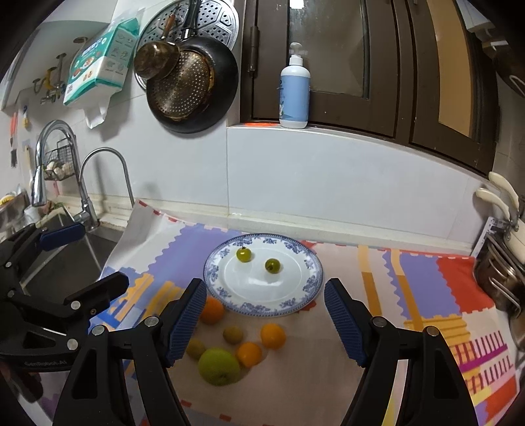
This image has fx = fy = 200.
> The big green apple near column 219, row 365 and the blue-rimmed white plate near column 262, row 306: distance in inches? Leave out the unit.
5.0
> How wide is the blue-rimmed white plate from the gripper's point of view in inches? Leave out the unit.
8.5
> What's nearer the camera in this picture, the big green apple or the blue-rimmed white plate?
big green apple
